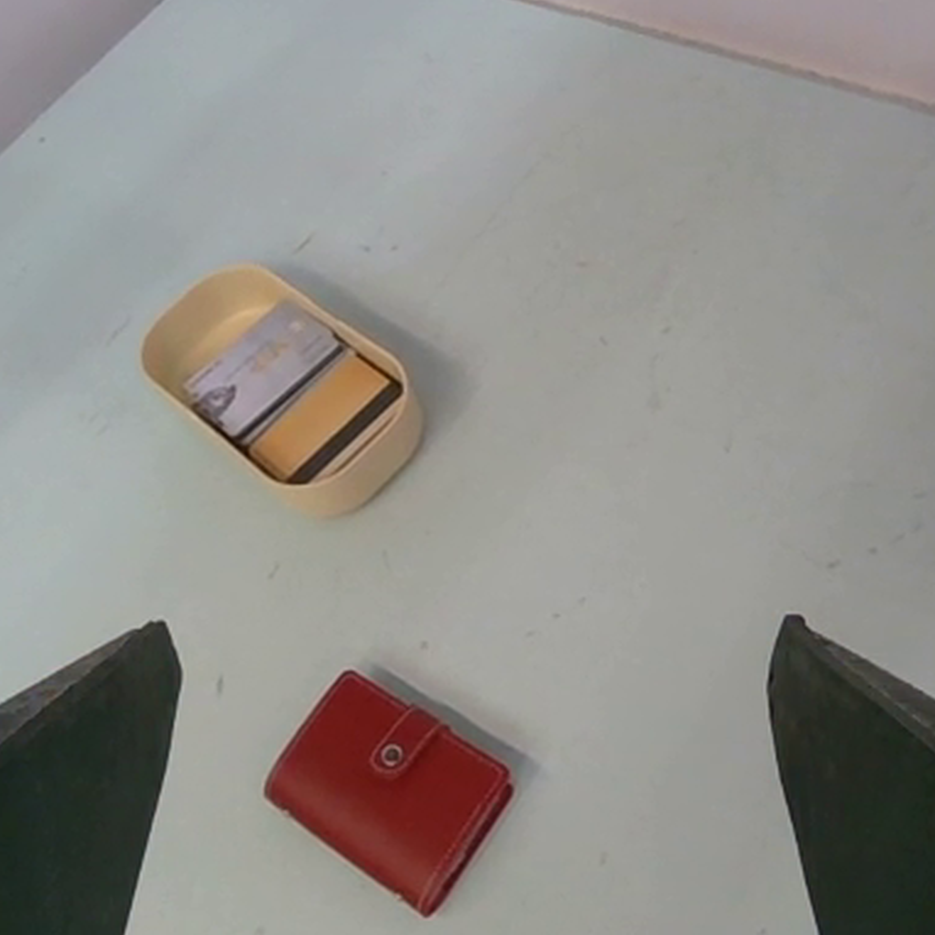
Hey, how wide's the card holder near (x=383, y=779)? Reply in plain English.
The width across the card holder near (x=383, y=779) works out to 7.5 centimetres.
